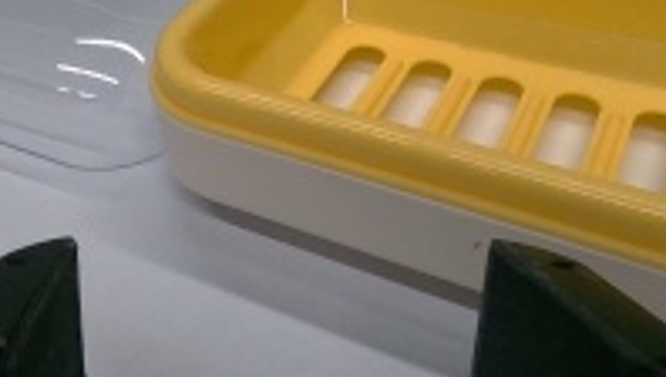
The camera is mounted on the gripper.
[request] In this picture, how far from the camera is the surface at <274, 153>? Round it. Tell me briefly.
[reply] Roughly 14cm from the viewpoint.
[request] What depth does the camera see the surface at <196, 25> at? Round it. Tell me briefly.
[reply] It's 16cm away.
[request] What margin of depth does the surface at <109, 247> have over the surface at <469, 163>? Round it. Tell me briefly.
[reply] The surface at <109, 247> is 3cm farther back.
[request] Say how far the surface at <469, 163> is from the surface at <496, 217>. Round it. Tell me briefly.
[reply] About 1cm, straight-line.
[request] Camera distance of the surface at <58, 21>? Round it. Tell me briefly.
[reply] Roughly 23cm.
[request] Can you tell how far the surface at <496, 217> is from the camera? Round it. Tell me briefly.
[reply] That's 13cm.
